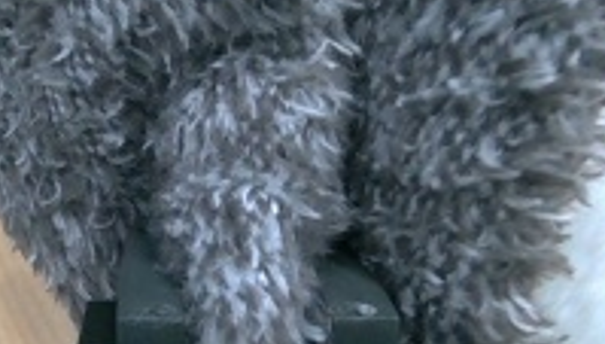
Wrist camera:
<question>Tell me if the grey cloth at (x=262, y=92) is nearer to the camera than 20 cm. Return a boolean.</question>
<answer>true</answer>
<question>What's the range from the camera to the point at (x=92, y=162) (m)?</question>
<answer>0.088 m</answer>
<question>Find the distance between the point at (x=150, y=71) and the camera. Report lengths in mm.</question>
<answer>86 mm</answer>
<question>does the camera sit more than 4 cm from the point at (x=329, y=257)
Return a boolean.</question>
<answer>true</answer>
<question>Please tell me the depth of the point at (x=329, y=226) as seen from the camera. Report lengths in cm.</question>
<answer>8.7 cm</answer>
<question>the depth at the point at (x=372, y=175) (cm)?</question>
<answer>9.2 cm</answer>
